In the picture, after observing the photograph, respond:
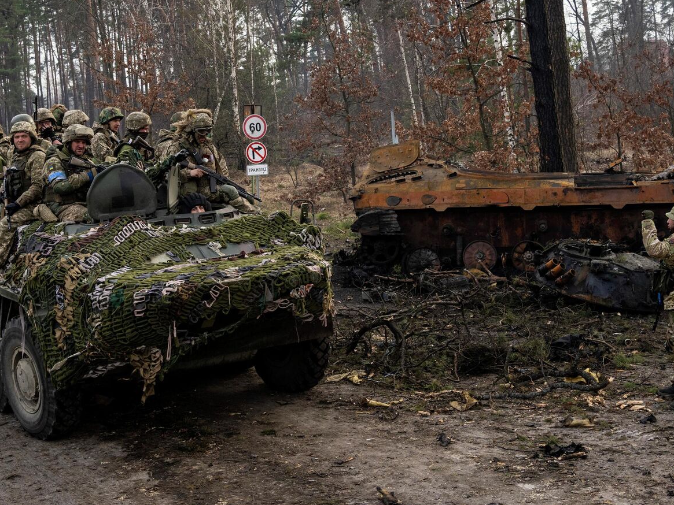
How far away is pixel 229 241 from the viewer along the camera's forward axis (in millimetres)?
7378

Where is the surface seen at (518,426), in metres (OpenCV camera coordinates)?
(1.35, 1.30, 7.14)

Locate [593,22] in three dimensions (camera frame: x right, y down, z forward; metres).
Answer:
(13.65, -12.26, 50.67)

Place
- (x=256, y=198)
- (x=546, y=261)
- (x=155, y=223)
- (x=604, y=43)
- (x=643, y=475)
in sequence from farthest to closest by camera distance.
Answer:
(x=604, y=43), (x=546, y=261), (x=256, y=198), (x=155, y=223), (x=643, y=475)

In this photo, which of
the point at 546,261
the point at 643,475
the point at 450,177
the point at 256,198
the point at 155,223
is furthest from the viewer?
the point at 450,177

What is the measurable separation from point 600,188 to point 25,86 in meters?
52.2

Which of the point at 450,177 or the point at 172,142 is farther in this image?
the point at 450,177

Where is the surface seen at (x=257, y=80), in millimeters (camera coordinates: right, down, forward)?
(-2921, -6366, 34420)

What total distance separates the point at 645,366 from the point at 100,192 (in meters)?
5.24

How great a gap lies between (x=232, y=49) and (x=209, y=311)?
23.6 metres

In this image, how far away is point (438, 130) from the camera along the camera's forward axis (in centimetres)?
2045

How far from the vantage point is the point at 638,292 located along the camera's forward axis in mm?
11325

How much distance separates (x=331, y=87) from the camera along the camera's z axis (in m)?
23.1

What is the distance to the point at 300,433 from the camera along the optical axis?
7057 mm

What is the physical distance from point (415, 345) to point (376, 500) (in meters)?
4.13

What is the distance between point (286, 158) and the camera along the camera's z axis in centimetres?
3548

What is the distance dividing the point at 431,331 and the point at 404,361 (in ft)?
3.89

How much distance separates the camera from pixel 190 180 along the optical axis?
8427 millimetres

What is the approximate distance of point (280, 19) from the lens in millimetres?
52331

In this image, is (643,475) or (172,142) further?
(172,142)

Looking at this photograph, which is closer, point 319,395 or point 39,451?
point 39,451

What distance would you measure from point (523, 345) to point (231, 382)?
288 centimetres

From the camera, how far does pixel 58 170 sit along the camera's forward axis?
7.95 metres
